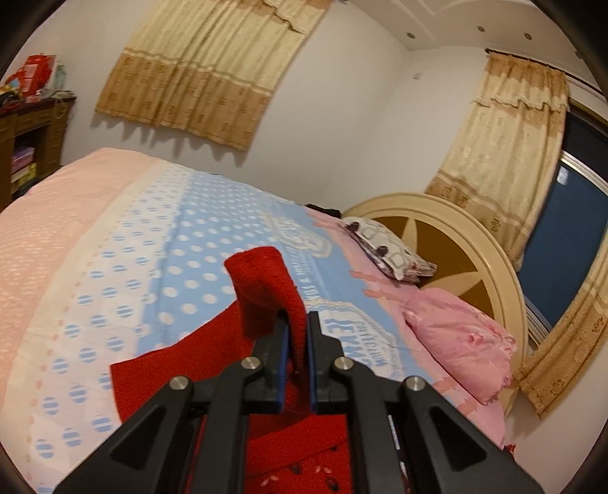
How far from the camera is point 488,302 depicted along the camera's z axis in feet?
2.888

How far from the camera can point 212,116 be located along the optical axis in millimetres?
1555

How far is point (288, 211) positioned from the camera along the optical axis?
124.2 cm

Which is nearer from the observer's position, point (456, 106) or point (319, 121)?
point (456, 106)

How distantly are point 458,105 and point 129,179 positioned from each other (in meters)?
2.107

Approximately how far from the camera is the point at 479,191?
104.4 cm

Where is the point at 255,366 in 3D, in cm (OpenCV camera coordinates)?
(-1.4, 3.7, 7.4)

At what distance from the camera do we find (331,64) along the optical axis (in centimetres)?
158.5

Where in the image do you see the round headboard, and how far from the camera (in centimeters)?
(448, 228), 117.1 centimeters

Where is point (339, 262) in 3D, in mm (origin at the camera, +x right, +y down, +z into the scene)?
(180, 14, 964)

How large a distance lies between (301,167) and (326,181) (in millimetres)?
328

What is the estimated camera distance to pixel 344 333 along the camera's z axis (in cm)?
58.4

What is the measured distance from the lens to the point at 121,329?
11.50 inches

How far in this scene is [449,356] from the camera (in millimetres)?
640

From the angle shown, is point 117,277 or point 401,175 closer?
point 117,277

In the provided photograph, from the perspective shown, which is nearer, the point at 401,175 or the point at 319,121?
the point at 401,175

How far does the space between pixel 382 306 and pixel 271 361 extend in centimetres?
82.7

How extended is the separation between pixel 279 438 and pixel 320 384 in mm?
303

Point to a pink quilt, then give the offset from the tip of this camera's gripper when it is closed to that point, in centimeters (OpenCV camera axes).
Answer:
(460,342), offset (58.6, 26.3, 51.3)

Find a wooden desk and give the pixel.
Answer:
(27, 125)
